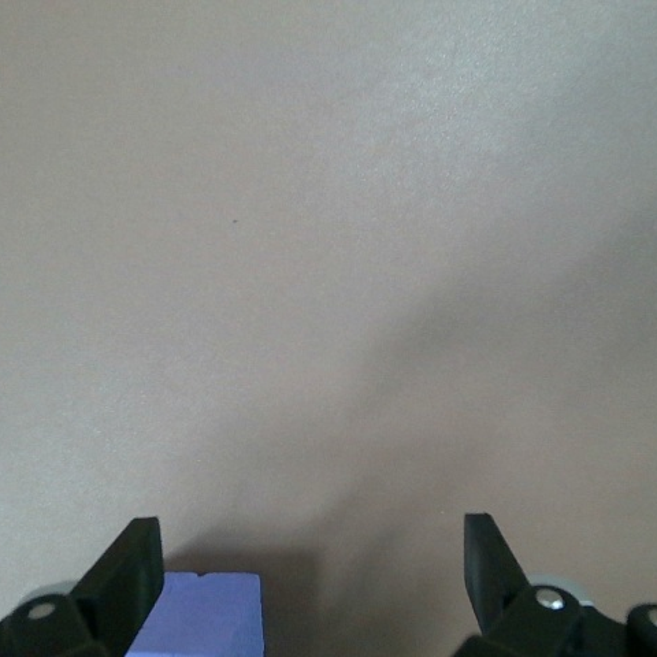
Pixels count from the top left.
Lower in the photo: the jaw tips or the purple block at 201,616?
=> the purple block at 201,616
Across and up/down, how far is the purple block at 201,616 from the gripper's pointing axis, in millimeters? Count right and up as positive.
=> -50, -66
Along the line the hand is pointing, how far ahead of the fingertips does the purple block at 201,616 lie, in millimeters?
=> 49
